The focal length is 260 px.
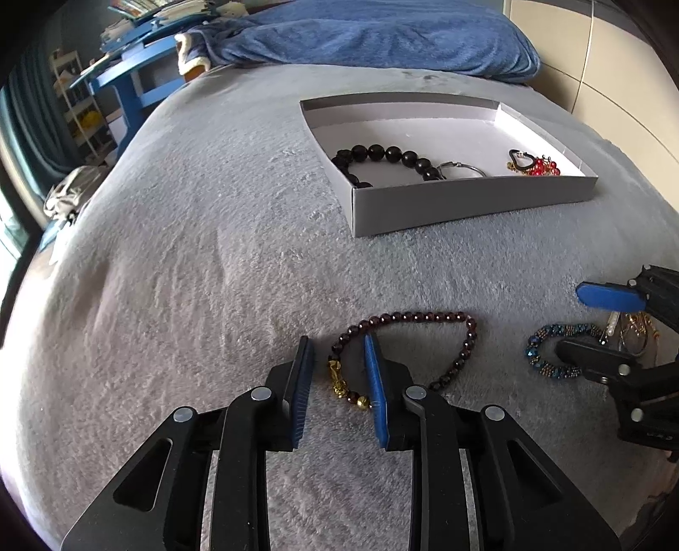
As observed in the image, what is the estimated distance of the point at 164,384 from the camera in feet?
0.332

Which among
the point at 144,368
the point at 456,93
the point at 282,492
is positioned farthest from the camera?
the point at 456,93

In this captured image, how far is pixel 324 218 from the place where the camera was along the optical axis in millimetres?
168

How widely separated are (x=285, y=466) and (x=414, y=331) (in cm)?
8.4

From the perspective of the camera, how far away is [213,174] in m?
0.209

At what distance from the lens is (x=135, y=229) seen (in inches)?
6.63

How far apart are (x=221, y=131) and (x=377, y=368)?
332mm

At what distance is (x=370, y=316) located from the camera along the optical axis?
12.5 cm

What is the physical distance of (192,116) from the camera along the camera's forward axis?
33.1cm

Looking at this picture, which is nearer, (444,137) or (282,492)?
(282,492)

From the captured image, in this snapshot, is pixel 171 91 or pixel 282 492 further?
pixel 171 91

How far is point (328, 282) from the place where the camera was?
0.455ft

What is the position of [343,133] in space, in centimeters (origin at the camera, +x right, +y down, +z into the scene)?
(0.4, -14.9, 24.6)

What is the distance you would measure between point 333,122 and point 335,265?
201 millimetres

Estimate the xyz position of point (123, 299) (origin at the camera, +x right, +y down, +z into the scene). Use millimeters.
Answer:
(-143, 15, 129)

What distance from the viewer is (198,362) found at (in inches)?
4.33

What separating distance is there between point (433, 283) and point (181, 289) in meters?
0.145

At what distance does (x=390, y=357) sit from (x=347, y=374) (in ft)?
0.068

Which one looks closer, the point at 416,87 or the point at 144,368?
the point at 144,368

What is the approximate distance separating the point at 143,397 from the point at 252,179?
0.180 meters

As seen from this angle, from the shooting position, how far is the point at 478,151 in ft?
0.742

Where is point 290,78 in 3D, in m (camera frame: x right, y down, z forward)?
(-0.111, -0.446, 0.463)

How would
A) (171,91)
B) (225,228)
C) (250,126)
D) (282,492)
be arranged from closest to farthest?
(282,492) < (225,228) < (250,126) < (171,91)
